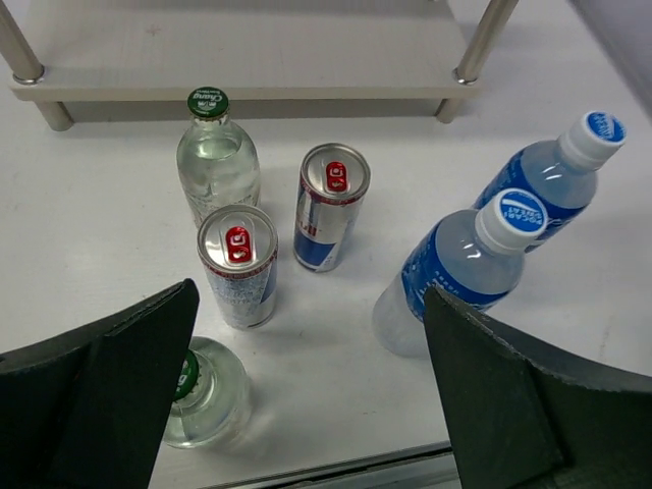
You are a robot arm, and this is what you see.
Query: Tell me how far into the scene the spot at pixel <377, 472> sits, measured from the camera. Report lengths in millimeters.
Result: 325 mm
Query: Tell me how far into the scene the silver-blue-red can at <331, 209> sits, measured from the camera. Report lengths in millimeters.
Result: 295 mm
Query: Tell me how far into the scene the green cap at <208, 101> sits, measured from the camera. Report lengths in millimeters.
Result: 262 mm
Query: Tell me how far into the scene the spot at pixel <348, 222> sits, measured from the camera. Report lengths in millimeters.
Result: 320 mm
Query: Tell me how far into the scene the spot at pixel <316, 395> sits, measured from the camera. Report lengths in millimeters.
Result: 347 mm
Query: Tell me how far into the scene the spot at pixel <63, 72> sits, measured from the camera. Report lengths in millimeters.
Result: 393 mm
